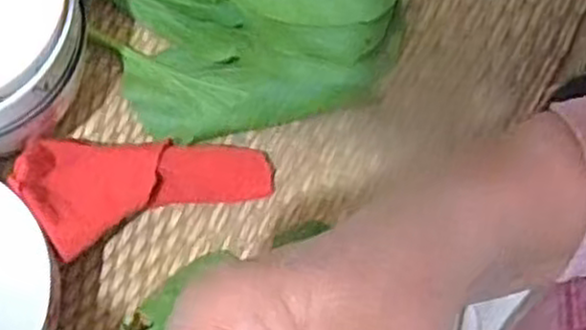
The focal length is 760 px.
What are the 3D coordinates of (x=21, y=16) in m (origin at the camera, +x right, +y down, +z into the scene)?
(-0.130, -0.071, 0.359)

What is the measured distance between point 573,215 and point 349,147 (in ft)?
0.56

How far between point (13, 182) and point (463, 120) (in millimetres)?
226

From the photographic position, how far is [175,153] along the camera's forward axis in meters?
0.38

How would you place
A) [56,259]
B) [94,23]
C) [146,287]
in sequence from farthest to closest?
1. [94,23]
2. [146,287]
3. [56,259]

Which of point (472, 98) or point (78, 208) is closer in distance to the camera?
point (78, 208)

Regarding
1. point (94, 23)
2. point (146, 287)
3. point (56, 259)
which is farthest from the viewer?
point (94, 23)

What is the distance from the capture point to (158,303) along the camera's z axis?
0.36 meters

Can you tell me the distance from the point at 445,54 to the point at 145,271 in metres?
0.20

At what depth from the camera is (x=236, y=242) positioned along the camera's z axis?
15.47 inches

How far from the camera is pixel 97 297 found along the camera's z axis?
1.278 ft

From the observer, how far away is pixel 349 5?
0.41 meters

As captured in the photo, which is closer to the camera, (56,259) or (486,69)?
(56,259)

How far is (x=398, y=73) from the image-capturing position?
42.4 centimetres

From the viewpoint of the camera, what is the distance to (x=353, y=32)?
1.347ft

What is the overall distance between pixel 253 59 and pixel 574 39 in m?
0.17

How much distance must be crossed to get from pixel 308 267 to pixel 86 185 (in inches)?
7.61

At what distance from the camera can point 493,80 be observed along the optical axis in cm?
40.6

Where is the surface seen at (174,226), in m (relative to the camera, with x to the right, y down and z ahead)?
(-0.064, 0.033, 0.405)

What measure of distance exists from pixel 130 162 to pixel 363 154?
0.12m

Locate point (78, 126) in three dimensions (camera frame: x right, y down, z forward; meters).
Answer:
(-0.124, -0.022, 0.432)

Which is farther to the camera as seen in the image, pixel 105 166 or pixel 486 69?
pixel 486 69

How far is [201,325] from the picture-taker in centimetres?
19.1
